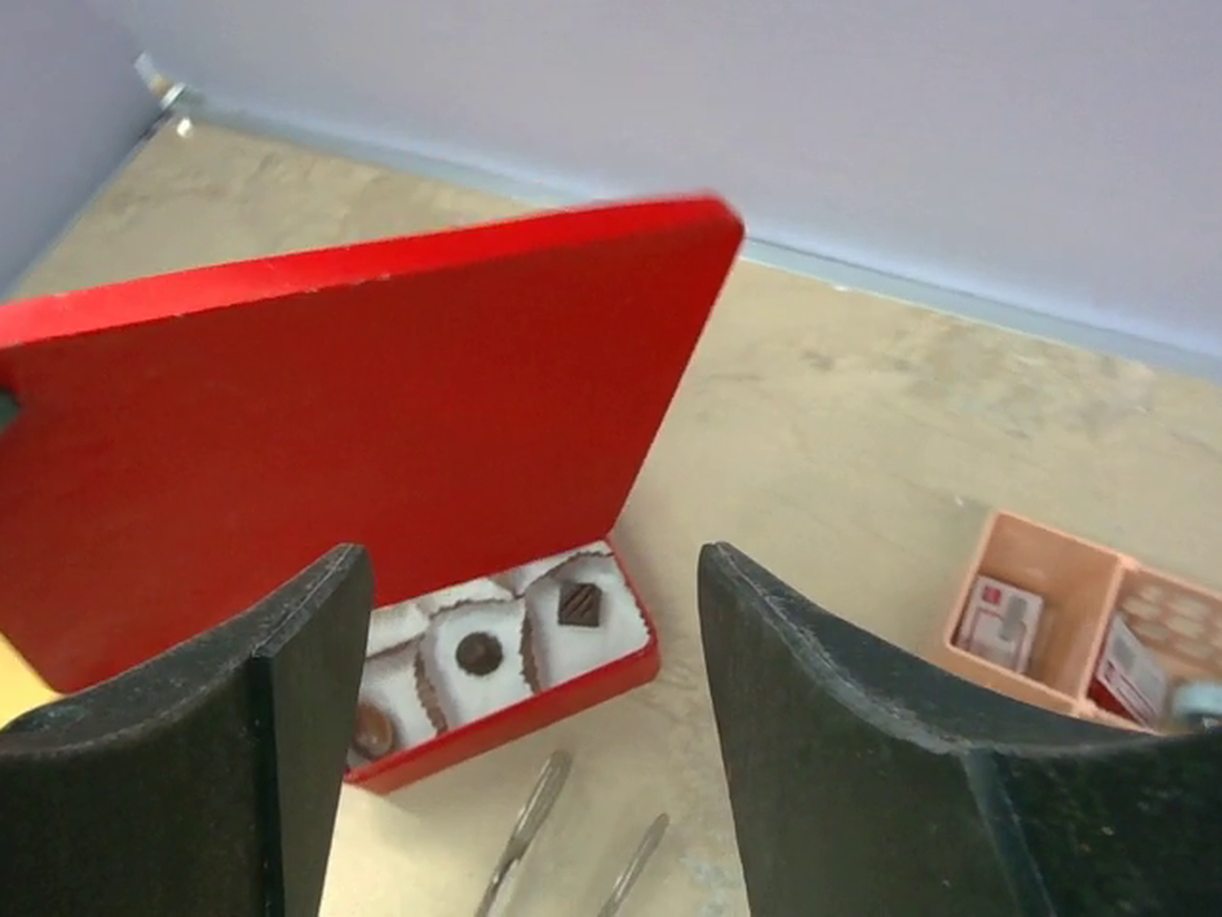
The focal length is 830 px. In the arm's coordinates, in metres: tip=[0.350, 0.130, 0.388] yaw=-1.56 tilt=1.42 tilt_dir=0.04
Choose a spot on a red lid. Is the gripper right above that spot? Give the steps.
Red lid: pixel (394, 396)
Going straight down, the gripper lands at: (651, 824)
Offset right in the picture ≈ -0.056 m
Offset up in the picture ≈ 0.086 m
Picture right, in the arm's axes = (cos(yaw), sin(yaw)) = (cos(-1.56), sin(-1.56)) = (0.011, -1.000)
Picture up, in the arm's axes = (-sin(yaw), cos(yaw)) = (1.000, 0.011)
Move = offset right × picture right + offset up × picture up = -0.056 × (0.011, -1.000) + 0.086 × (1.000, 0.011) = (0.085, 0.057) m
Goal = tip + move = (0.350, 0.130) + (0.085, 0.057) = (0.435, 0.187) m
Length of the move = √(0.085² + 0.057²) = 0.102 m
Lined up (within 0.02 m)? 0.102 ≥ 0.02, so no
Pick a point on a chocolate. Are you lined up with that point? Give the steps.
Chocolate: pixel (579, 600)
Going straight down, the gripper lands at: (651, 824)
Offset right in the picture ≈ -0.037 m
Offset up in the picture ≈ 0.130 m
Picture right, in the arm's axes = (cos(yaw), sin(yaw)) = (cos(-1.56), sin(-1.56)) = (0.011, -1.000)
Picture up, in the arm's axes = (-sin(yaw), cos(yaw)) = (1.000, 0.011)
Move = offset right × picture right + offset up × picture up = -0.037 × (0.011, -1.000) + 0.130 × (1.000, 0.011) = (0.130, 0.038) m
Goal = tip + move = (0.350, 0.130) + (0.130, 0.038) = (0.480, 0.168) m
Length of the move = √(0.130² + 0.038²) = 0.135 m
Lined up (within 0.02 m)? 0.135 ≥ 0.02, so no
